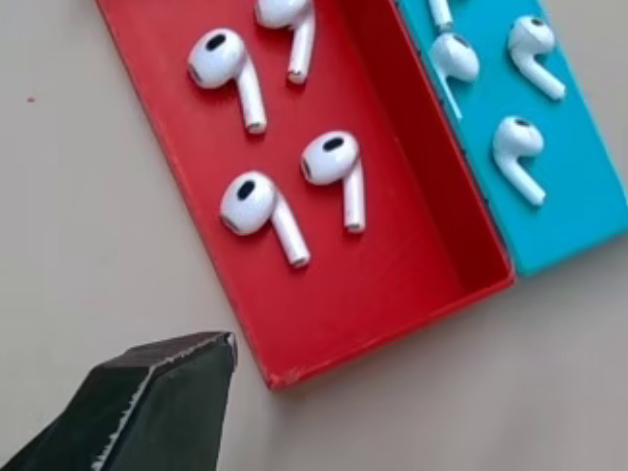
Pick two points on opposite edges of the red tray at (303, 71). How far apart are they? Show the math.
True span ≈ 7.9 cm
Opposite edges: (158, 136), (402, 28)
Span in the image = √((402 - 158)² + (136 - 28)²) = 267 px
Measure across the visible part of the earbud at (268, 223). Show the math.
True span ≈ 3.1 cm
Opposite edges: (230, 184), (306, 261)
Span in the image = √((306 - 230)² + (261 - 184)²) = 108 px
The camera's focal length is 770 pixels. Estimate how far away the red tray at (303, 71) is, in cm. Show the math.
Distance from the camera = focal length · true span / span in the image = 770 · 7.9 / 267 = 22.8 cm
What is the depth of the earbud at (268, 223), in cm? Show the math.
Distance from the camera = focal length · true span / span in the image = 770 · 3.1 / 108 = 22.1 cm
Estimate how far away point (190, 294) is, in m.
0.221
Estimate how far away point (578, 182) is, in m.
0.271
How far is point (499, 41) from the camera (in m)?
0.270
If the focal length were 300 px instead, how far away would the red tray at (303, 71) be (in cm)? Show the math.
Distance from the camera = focal length · true span / span in the image = 300 · 7.9 / 267 = 8.9 cm
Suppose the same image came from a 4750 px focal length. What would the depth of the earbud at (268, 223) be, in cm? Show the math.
Distance from the camera = focal length · true span / span in the image = 4750 · 3.1 / 108 = 136.3 cm
